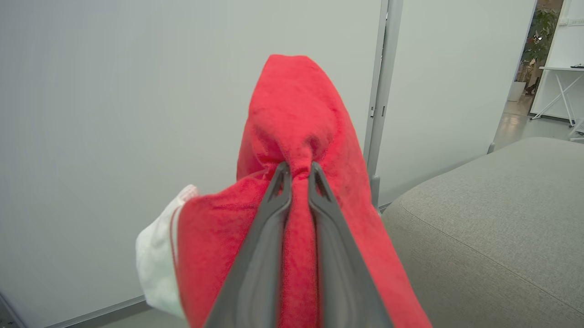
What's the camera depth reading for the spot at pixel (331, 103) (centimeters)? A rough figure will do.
12
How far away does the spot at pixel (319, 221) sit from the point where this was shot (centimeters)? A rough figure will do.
7
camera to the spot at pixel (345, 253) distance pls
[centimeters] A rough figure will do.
6
